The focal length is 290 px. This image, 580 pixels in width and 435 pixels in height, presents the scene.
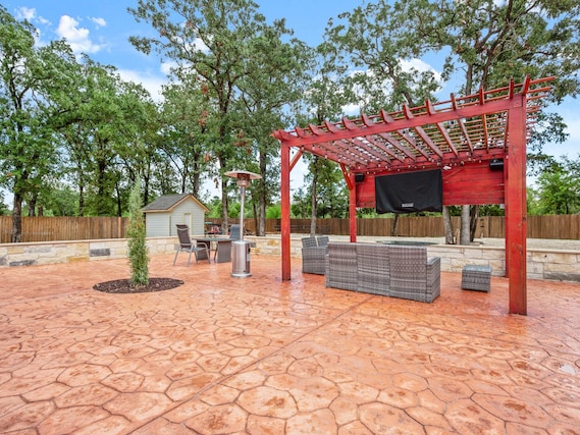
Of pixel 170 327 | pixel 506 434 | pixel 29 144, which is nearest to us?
pixel 506 434

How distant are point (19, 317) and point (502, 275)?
7955mm

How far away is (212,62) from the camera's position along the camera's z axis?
43.2 ft

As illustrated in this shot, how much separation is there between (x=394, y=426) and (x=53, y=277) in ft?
21.8

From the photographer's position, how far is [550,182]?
74.0 ft

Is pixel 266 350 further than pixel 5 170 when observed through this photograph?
No

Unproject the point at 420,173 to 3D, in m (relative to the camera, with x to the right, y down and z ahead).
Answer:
(2.78, -0.94, 6.43)

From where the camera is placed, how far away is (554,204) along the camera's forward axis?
22296mm

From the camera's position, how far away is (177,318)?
3.38 m

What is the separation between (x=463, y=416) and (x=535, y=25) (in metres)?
12.7

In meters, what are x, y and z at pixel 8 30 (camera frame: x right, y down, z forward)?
(-11.15, -7.43, 11.15)

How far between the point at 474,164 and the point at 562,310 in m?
3.19

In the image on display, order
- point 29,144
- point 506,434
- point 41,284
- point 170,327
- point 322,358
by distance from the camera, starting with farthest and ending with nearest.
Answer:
point 29,144
point 41,284
point 170,327
point 322,358
point 506,434

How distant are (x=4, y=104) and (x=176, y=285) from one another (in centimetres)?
1416

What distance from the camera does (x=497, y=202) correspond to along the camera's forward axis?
5.96 m

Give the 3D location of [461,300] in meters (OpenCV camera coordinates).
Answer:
(2.45, 1.18, 4.34)

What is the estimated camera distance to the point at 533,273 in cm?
578

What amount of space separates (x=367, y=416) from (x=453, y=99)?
342 cm

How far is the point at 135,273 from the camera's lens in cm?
487

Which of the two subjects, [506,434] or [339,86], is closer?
[506,434]

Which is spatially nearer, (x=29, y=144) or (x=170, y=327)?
(x=170, y=327)

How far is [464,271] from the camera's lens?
4.98 meters

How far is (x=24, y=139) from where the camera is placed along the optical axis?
12.1m
